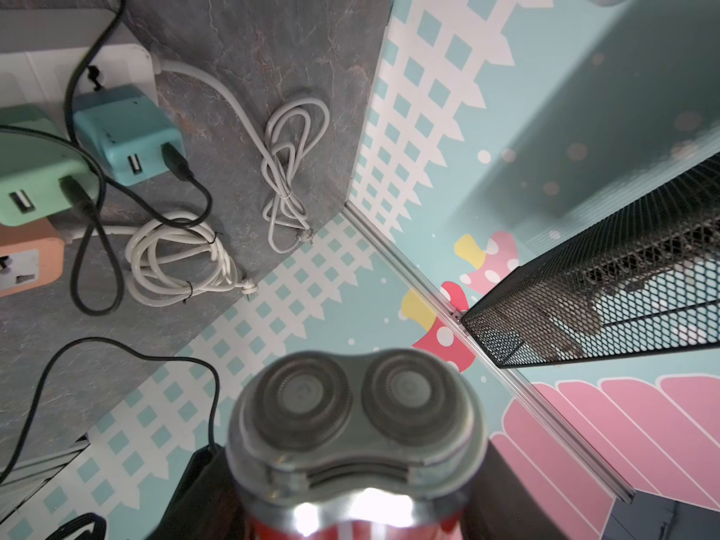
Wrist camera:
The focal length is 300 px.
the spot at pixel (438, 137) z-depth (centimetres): 50
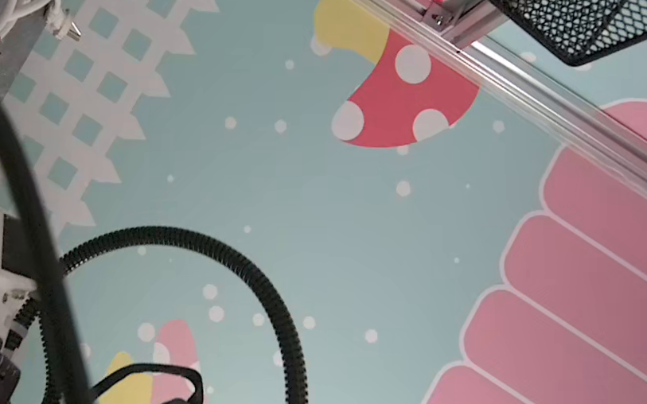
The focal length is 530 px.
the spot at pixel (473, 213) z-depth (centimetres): 78
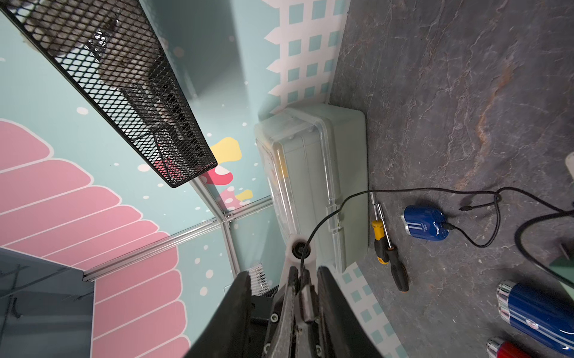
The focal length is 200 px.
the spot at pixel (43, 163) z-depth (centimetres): 42
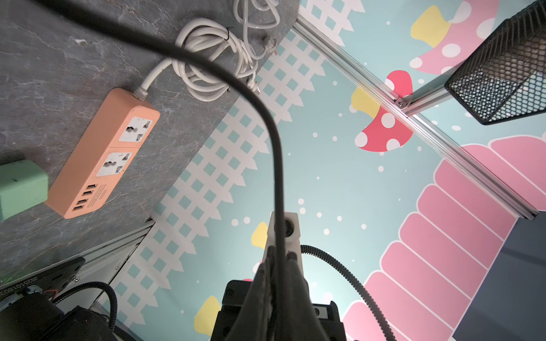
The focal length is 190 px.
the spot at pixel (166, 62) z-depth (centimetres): 24
